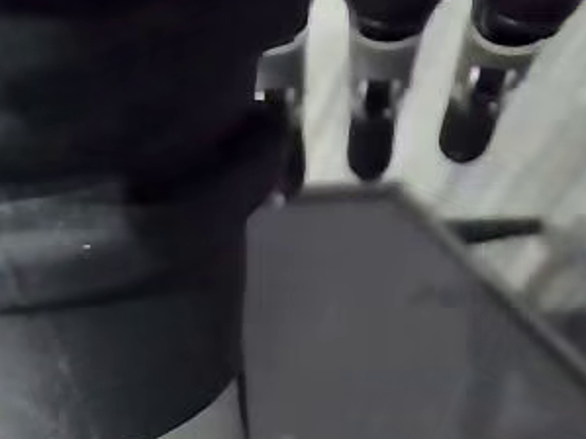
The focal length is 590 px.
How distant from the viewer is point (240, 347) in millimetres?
80

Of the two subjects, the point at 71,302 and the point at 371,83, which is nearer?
the point at 71,302

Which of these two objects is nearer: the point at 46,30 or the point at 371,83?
the point at 46,30

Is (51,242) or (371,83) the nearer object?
(51,242)

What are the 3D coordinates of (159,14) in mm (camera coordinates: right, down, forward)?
(-11, -17, 49)

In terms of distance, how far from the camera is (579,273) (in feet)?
2.343

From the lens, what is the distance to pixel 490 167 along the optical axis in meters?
0.795

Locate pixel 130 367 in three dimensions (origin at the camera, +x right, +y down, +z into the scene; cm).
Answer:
(-1.8, 1.6, 6.6)

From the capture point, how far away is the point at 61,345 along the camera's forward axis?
0.063 m

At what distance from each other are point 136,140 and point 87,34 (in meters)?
0.010

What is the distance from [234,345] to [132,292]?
0.065 ft

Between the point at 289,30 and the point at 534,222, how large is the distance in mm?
757

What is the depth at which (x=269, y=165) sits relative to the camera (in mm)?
71

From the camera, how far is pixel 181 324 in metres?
0.067

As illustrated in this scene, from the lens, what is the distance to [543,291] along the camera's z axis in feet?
2.476

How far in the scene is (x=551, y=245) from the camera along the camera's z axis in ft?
2.420

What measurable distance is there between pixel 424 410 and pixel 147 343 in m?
0.360

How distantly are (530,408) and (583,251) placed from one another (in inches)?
13.64

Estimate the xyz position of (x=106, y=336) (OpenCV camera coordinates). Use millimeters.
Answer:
(-19, 12, 63)

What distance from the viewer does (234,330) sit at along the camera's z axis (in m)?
0.075

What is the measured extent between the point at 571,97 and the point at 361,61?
62.3 cm
